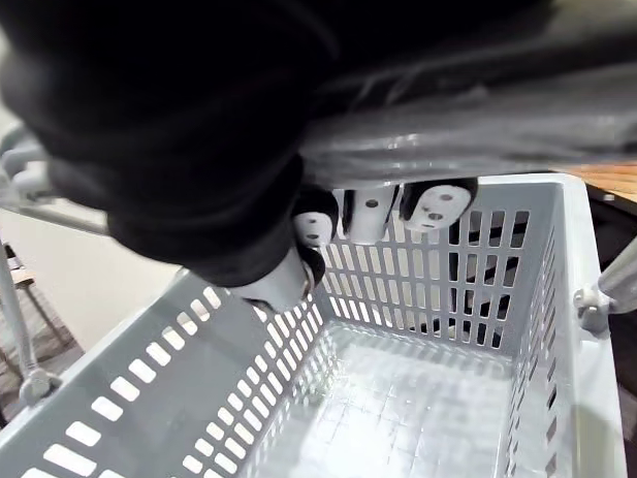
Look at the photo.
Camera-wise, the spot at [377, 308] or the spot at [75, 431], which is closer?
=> spot at [75, 431]
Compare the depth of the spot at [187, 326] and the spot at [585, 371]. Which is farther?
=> spot at [187, 326]
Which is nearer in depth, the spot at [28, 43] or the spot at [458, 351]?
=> spot at [28, 43]
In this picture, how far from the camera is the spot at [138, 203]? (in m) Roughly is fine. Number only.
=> 0.05
